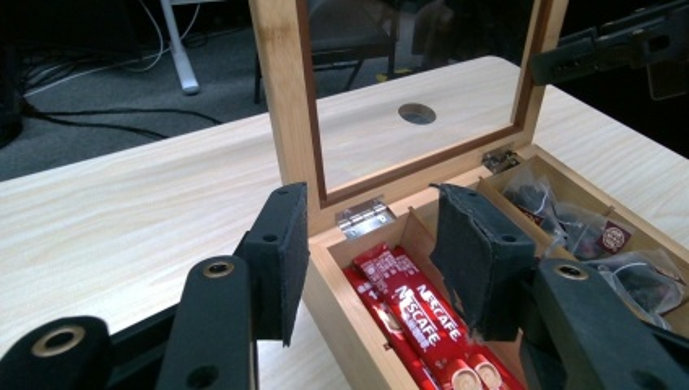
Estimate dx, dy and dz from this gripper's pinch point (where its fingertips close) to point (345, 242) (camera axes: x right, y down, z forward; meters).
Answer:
(-0.009, 0.023, 0.113)

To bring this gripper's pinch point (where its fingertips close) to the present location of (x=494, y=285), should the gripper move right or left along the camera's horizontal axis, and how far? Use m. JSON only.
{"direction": "right", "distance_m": 0.022}

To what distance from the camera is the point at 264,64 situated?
0.17 metres

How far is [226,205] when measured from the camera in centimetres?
33.1

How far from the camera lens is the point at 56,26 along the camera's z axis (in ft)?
4.74

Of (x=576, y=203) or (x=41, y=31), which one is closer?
(x=576, y=203)

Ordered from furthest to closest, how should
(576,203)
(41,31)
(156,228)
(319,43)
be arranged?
(41,31) → (156,228) → (576,203) → (319,43)

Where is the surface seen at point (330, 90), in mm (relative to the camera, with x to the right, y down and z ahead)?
(-8, -62, 209)

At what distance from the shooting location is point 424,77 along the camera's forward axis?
0.24m

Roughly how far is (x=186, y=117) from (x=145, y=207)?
125.3 cm

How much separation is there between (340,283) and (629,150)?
1.457 feet

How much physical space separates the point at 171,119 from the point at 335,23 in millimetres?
1440

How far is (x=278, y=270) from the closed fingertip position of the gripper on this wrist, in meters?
0.05

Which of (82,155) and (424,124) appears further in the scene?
(82,155)

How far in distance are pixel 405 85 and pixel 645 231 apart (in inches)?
7.83

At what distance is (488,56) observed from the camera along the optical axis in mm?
263

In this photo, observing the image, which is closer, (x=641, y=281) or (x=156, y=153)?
(x=641, y=281)

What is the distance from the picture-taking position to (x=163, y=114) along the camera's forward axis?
56.82 inches

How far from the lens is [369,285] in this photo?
0.771 feet

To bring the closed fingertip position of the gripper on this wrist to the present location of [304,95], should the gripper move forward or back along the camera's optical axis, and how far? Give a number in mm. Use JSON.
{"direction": "forward", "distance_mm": 75}

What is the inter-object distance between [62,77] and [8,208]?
1.67m

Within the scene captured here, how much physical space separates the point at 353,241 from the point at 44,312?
0.748ft

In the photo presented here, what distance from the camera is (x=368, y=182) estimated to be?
23.6cm

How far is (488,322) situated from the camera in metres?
0.08

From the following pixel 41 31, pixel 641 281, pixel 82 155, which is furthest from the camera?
pixel 41 31

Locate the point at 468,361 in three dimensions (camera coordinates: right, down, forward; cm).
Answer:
(6.9, 9.2, 19.4)

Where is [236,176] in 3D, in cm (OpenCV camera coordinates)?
(-11.0, -1.9, 35.9)
